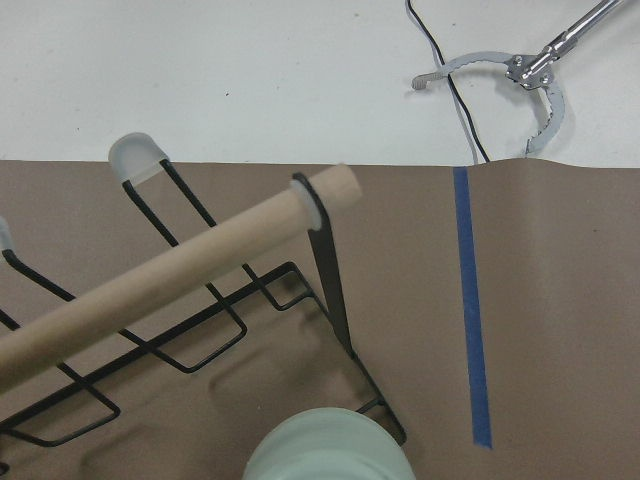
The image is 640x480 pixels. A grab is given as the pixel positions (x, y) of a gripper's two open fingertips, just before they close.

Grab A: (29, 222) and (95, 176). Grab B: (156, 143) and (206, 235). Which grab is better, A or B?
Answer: B

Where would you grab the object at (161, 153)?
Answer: [[117, 222], [205, 170]]

